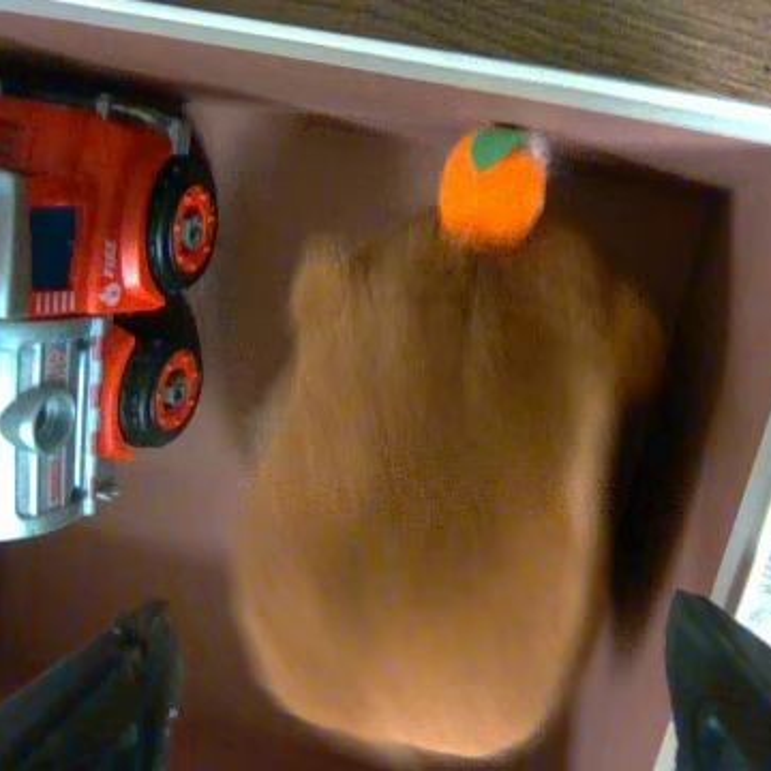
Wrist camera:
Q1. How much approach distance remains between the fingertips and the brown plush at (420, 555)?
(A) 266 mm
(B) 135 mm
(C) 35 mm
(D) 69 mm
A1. (C)

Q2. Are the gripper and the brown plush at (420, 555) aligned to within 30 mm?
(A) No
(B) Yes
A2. (B)

